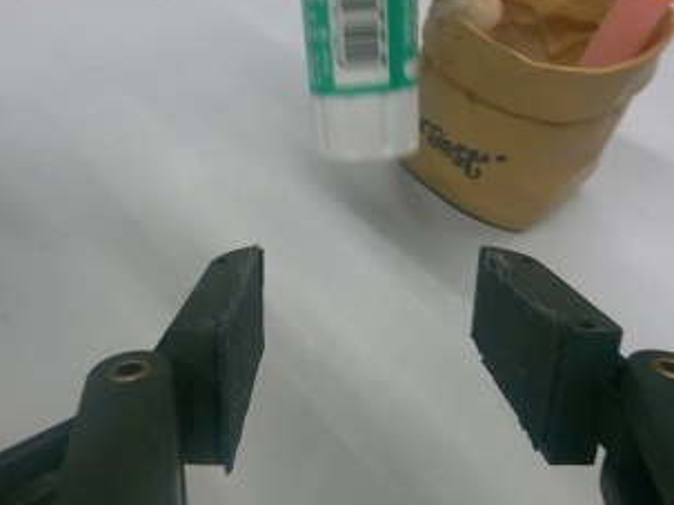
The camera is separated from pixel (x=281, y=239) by 0.201 metres.
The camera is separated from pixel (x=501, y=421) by 0.156 metres.
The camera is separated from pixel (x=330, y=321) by 0.178 metres.
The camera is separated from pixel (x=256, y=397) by 0.161 metres.
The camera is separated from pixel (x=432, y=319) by 0.178 metres.
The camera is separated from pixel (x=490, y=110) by 0.160 metres.
